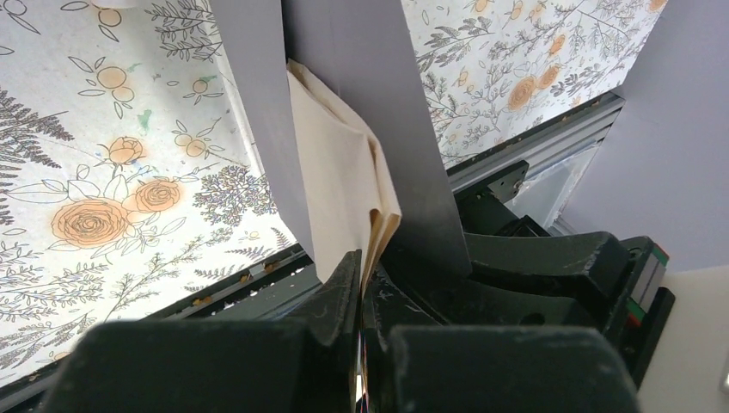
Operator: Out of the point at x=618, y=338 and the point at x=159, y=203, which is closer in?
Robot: The point at x=618, y=338
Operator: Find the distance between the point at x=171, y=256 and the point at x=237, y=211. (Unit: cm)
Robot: 6.1 cm
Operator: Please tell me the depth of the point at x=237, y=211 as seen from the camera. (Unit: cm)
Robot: 29.2 cm
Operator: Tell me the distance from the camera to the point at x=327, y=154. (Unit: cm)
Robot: 12.5 cm
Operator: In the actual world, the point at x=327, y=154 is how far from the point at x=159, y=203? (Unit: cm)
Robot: 17.9 cm
